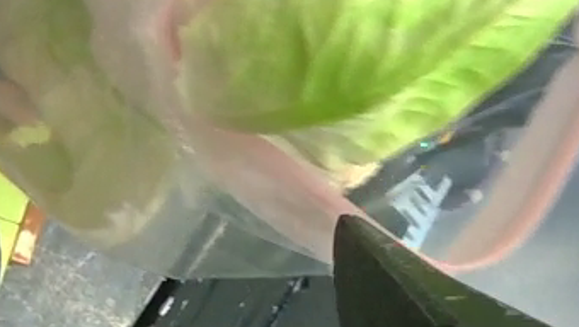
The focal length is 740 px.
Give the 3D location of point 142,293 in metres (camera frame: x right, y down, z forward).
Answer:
(-0.077, 0.067, 0.374)

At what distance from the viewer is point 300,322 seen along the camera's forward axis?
0.431 meters

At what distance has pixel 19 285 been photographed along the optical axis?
33.5 centimetres

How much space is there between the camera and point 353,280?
134 mm

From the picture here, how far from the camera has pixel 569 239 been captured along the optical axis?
59.7 cm

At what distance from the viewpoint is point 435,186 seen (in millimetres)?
515

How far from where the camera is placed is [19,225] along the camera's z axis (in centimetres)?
31.3

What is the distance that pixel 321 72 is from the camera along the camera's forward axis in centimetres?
13.6

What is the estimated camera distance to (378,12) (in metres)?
0.132

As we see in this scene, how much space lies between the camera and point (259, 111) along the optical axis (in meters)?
0.143
